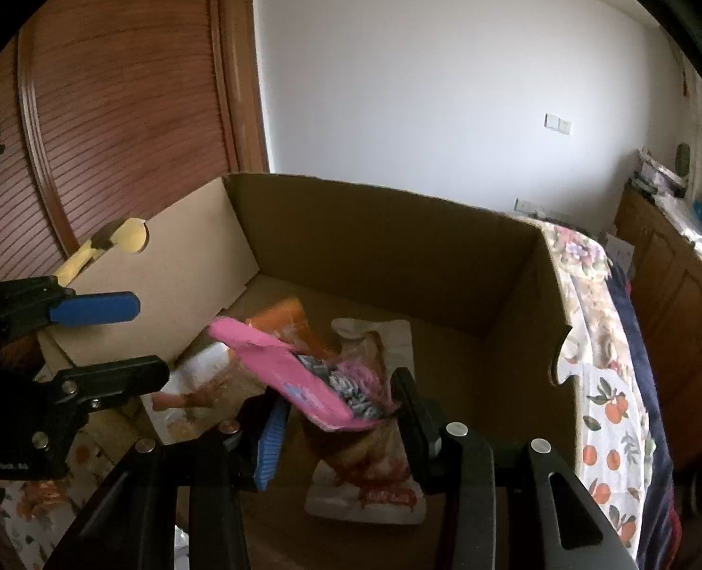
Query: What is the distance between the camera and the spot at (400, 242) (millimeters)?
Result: That's 240 mm.
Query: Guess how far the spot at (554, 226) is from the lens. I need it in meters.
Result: Somewhere near 0.917 m.
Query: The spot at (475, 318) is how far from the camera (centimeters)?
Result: Estimated at 25.0 cm.
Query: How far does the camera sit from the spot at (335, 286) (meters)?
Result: Approximately 0.299 m.
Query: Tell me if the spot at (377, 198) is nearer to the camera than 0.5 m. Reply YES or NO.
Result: YES
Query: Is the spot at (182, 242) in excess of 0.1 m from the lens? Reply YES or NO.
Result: YES
